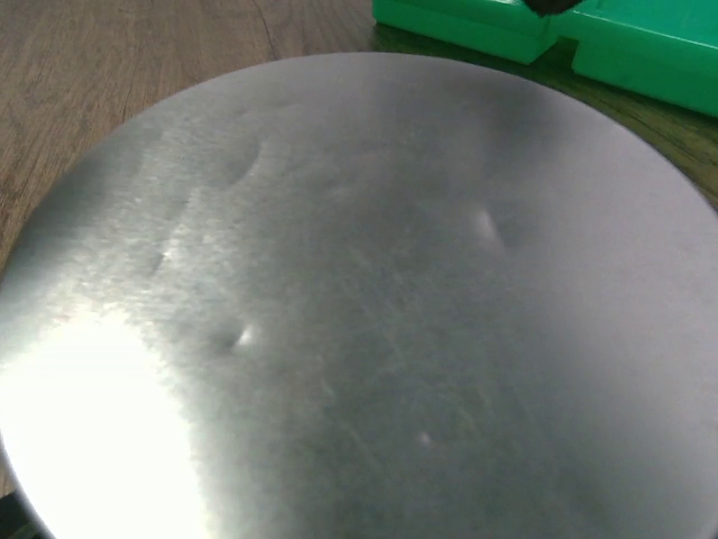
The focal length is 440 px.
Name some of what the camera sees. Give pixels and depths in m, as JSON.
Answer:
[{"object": "lid", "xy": [359, 303], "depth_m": 0.046}]

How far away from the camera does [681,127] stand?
18.3cm

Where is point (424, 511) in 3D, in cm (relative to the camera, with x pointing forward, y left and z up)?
(3.5, -0.5, -1.9)

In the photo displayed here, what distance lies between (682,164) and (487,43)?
0.357ft

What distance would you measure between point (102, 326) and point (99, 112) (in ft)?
0.638

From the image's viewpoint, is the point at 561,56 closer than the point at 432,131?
No

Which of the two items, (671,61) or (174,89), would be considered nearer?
(671,61)

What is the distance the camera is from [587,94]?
0.202 metres

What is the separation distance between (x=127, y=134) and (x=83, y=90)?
0.193m

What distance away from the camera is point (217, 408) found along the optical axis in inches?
1.54

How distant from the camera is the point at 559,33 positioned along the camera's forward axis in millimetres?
178

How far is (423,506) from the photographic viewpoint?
0.035 meters

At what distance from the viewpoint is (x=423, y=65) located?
0.241ft

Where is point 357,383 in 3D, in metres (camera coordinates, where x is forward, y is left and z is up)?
(0.040, 0.000, -0.011)

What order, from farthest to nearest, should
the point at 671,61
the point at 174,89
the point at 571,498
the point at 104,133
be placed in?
1. the point at 174,89
2. the point at 104,133
3. the point at 671,61
4. the point at 571,498

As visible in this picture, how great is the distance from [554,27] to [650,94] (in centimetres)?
5.4

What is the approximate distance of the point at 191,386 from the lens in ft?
0.133

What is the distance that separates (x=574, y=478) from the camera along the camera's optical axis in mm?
36
